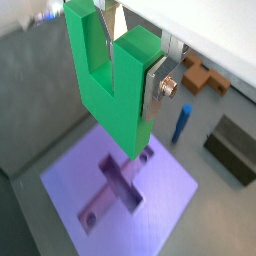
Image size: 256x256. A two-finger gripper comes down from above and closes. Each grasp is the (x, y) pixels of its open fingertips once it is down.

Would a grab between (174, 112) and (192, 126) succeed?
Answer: Yes

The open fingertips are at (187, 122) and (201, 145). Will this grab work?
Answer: No

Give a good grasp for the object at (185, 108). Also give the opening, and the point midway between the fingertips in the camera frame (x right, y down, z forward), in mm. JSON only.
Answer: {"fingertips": [[174, 114], [191, 124]], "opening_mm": 42, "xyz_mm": [138, -17, 373]}

